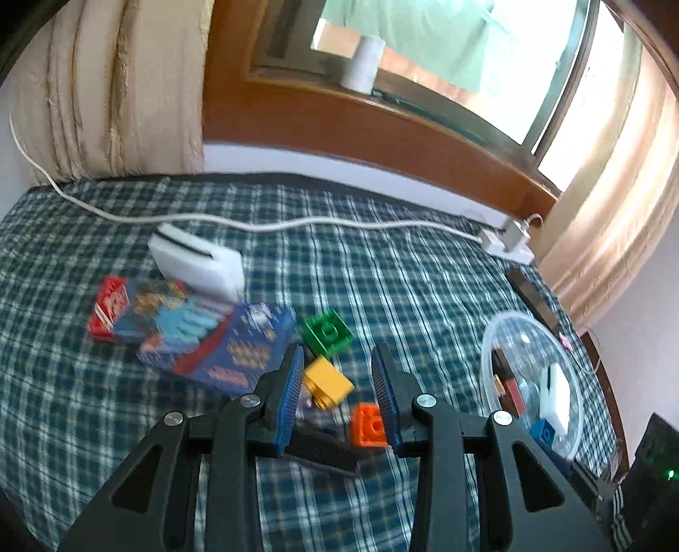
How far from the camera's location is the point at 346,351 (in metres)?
0.228

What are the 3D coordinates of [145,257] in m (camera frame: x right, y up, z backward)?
(-0.205, 0.028, -0.226)

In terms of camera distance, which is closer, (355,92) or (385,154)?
(355,92)

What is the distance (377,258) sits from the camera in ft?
1.074

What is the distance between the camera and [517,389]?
0.728ft

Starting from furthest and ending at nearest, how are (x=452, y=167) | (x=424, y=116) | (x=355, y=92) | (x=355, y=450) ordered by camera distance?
(x=452, y=167), (x=424, y=116), (x=355, y=92), (x=355, y=450)

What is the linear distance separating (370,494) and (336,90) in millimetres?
481

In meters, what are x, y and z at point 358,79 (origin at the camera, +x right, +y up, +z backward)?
(0.036, 0.314, -0.310)

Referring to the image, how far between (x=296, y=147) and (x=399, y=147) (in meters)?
0.175

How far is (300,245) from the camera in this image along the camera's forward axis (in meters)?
0.296

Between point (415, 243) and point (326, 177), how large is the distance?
19.1cm

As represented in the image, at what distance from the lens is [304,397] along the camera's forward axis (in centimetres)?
17.4

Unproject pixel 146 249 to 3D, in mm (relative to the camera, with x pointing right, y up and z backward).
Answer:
(-210, 38, -232)

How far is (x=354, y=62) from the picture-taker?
290mm

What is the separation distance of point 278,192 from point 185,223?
0.148 metres

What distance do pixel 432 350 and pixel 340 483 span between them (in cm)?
16.4

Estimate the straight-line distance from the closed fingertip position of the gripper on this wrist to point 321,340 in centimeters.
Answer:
8.3

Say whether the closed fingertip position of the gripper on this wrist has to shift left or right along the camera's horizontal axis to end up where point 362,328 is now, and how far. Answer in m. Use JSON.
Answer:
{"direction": "right", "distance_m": 0.027}

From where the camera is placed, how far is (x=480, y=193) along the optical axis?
49.0cm

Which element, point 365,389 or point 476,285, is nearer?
point 365,389

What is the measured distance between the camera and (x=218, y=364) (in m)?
0.134

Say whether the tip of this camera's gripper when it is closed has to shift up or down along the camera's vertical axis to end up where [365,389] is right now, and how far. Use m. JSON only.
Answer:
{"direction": "down", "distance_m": 0.055}

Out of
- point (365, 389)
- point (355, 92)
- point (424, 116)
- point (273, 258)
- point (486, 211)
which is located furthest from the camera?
point (486, 211)

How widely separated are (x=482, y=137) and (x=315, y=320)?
571mm

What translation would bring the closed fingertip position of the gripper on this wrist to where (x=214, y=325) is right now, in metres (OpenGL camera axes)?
(-0.075, 0.009, -0.018)

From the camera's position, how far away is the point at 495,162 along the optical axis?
0.427 meters

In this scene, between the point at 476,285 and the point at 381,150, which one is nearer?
the point at 476,285
